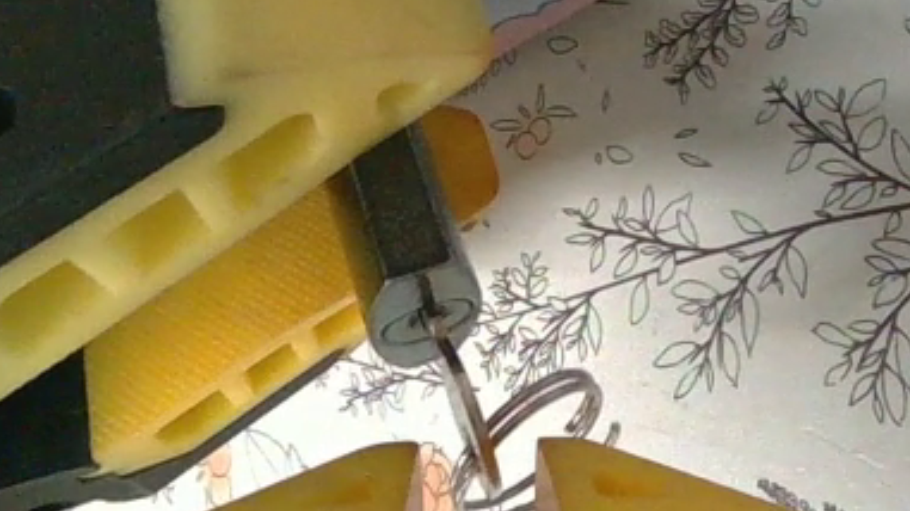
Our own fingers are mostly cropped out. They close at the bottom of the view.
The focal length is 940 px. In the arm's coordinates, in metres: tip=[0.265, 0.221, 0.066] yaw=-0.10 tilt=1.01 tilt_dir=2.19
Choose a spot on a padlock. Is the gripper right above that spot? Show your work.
Padlock: pixel (407, 249)
Where the gripper would land: (756, 450)
Gap right in the image ~ 0.000 m
Gap up in the image ~ 0.023 m
Image right, in the arm's axes = (cos(yaw), sin(yaw)) = (cos(-0.10), sin(-0.10)) = (0.995, -0.100)
Image up, in the arm's axes = (-sin(yaw), cos(yaw)) = (0.100, 0.995)
Move = gap right * image right + gap up * image up = 0.000 * (0.995, -0.100) + 0.023 * (0.100, 0.995) = (0.002, 0.023) m
Goal = tip + move = (0.265, 0.221) + (0.002, 0.023) = (0.267, 0.244) m
Length of the move = sqrt(0.002**2 + 0.023**2) = 0.023 m
Lined up (within 0.02 m)? 0.023 >= 0.02, so no
